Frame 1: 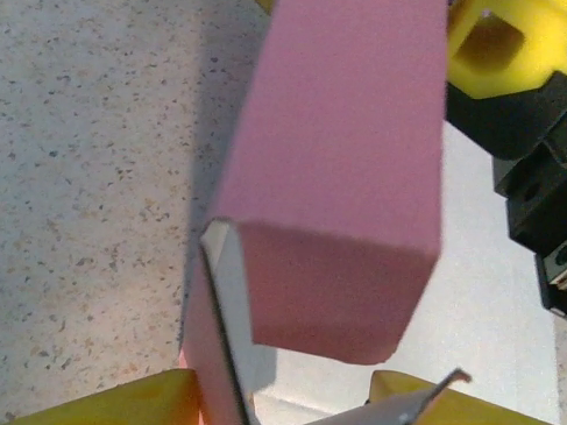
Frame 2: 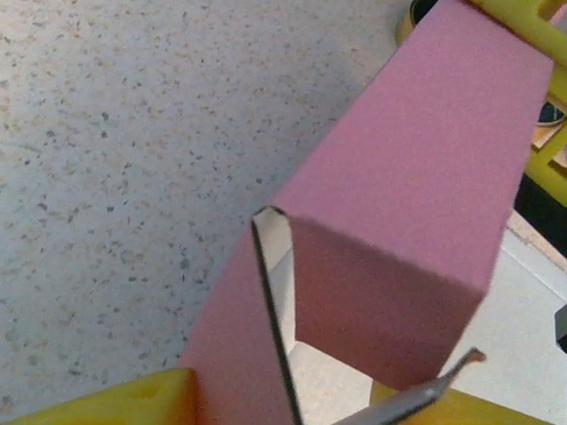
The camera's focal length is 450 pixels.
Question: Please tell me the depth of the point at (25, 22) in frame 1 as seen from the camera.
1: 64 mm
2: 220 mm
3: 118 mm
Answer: 2

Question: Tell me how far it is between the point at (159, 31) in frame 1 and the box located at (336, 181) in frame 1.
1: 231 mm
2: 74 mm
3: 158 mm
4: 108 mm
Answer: 1

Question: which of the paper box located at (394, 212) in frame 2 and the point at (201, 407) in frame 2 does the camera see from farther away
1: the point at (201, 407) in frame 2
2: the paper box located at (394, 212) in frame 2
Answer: 1

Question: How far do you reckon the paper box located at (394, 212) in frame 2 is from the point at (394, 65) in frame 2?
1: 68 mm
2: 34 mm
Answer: 2

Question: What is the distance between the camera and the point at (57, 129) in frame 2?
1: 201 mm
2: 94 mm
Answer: 1

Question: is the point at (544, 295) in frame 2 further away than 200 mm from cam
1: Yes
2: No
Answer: 1

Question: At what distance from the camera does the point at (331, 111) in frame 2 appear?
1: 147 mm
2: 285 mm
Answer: 2

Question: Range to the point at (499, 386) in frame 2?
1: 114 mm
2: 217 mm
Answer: 2

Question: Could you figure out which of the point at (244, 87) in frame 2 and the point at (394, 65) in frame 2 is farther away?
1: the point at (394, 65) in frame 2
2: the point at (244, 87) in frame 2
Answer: 2

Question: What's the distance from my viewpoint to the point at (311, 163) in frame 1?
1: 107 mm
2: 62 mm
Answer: 2

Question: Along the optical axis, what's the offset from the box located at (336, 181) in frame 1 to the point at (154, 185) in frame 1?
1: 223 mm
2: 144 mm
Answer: 2

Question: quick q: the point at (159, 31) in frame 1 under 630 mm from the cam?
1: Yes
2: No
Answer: 1

